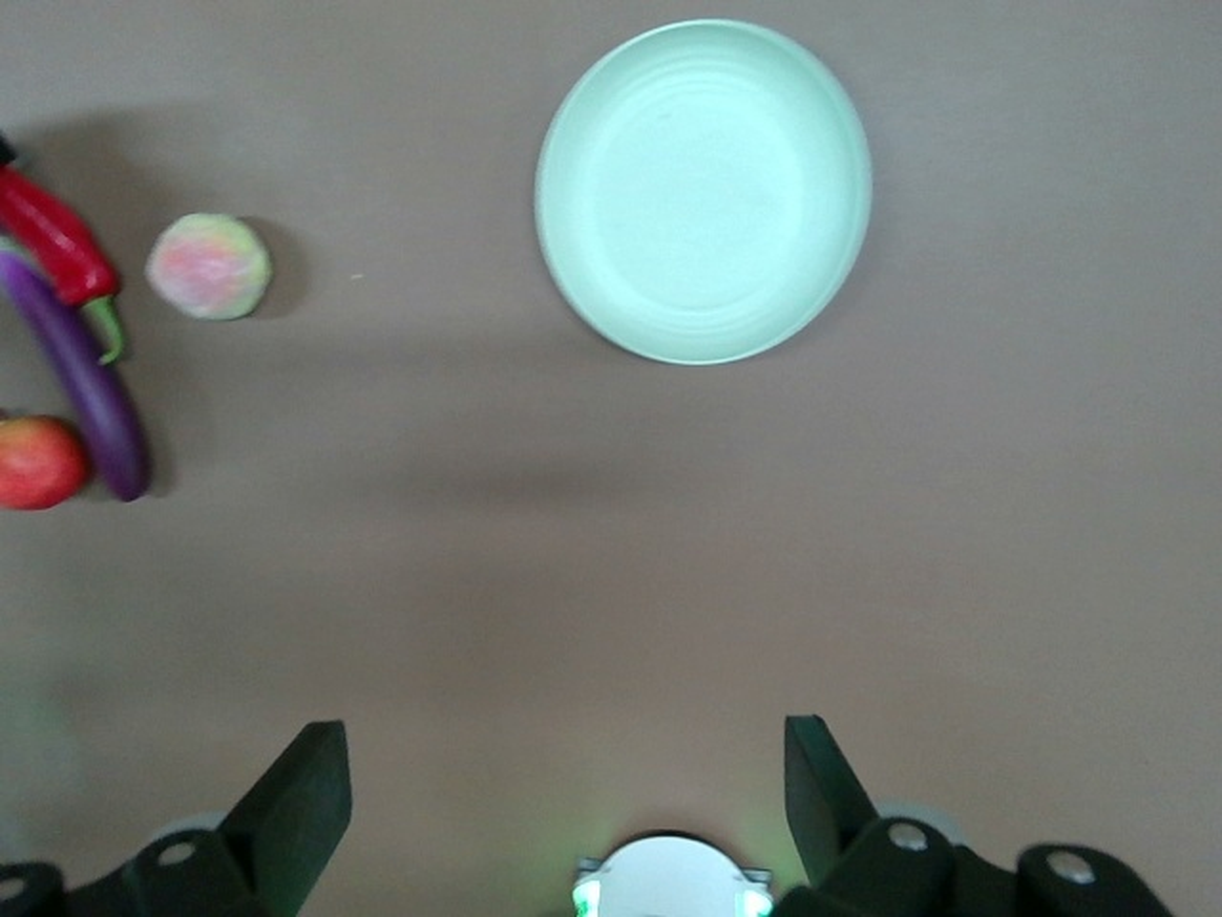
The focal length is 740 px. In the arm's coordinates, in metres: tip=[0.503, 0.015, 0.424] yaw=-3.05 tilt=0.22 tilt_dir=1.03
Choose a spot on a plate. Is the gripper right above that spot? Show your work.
Plate: pixel (701, 182)
Where the gripper would land: (665, 384)
Offset right in the image ≈ 0.024 m
Offset up in the image ≈ 0.142 m
Image right, in the arm's axes = (cos(yaw), sin(yaw)) = (cos(-3.05), sin(-3.05)) = (-0.996, -0.091)
Image up, in the arm's axes = (-sin(yaw), cos(yaw)) = (0.091, -0.996)
Move = offset right * image right + offset up * image up = 0.024 * (-0.996, -0.091) + 0.142 * (0.091, -0.996) = (-0.011, -0.144) m
New position = tip + move = (0.503, 0.015) + (-0.011, -0.144) = (0.492, -0.129) m
Distance to move = sqrt((-0.011)^2 + (-0.144)^2) = 0.144 m
Lined up (within 0.02 m)? 0.144 >= 0.02, so no
